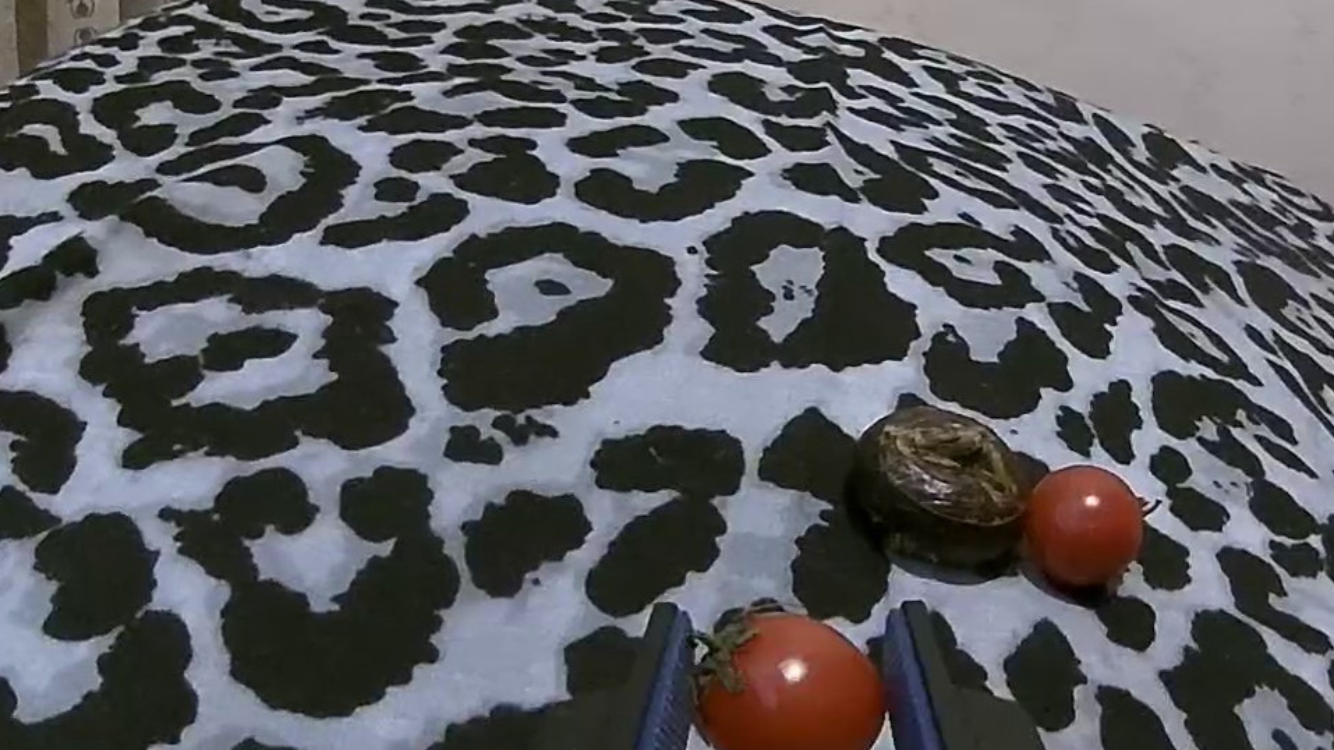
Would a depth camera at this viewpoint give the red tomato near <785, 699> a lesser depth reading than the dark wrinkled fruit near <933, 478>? yes
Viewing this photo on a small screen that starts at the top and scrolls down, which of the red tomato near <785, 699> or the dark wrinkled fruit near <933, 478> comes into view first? the dark wrinkled fruit
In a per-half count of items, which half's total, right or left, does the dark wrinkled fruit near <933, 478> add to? right
